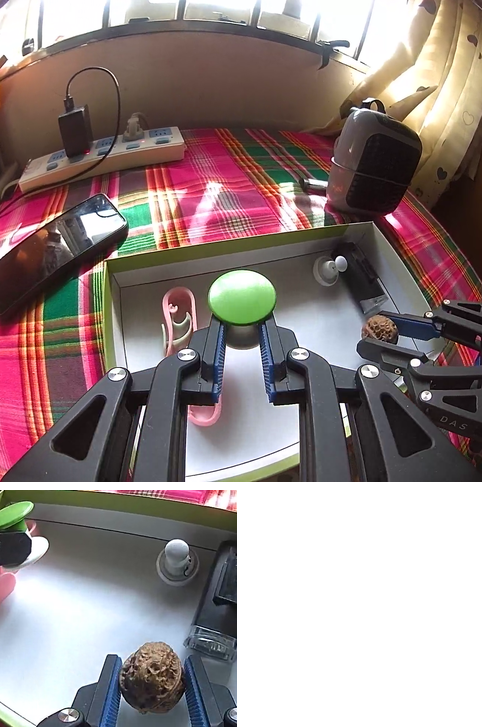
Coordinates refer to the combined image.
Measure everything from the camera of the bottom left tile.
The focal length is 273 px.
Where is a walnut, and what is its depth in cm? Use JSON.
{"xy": [151, 684], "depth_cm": 10.2}
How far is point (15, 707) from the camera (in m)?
0.13
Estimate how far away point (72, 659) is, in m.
0.14
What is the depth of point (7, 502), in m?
0.21
